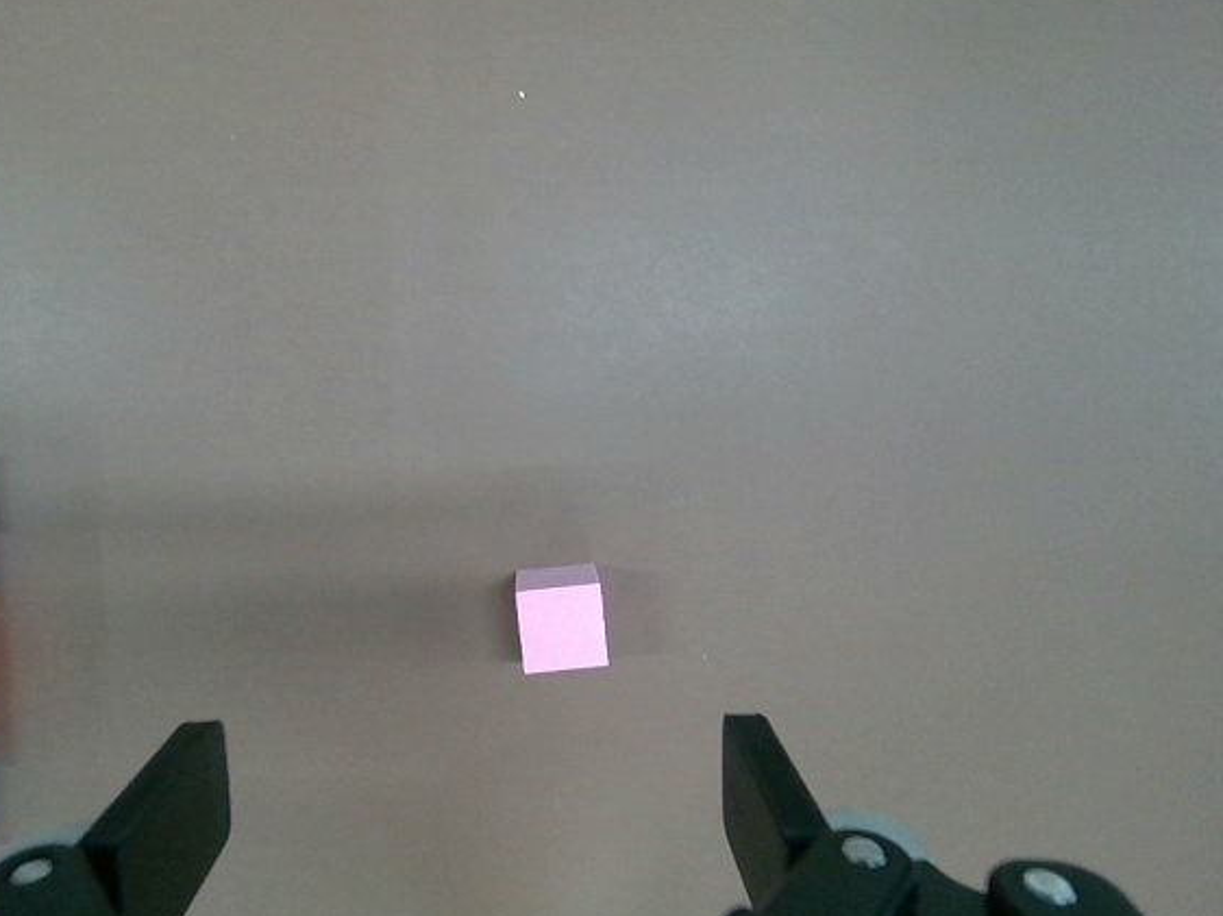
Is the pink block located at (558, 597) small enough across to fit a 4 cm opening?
Nope
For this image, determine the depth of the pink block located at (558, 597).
Approximately 594 mm
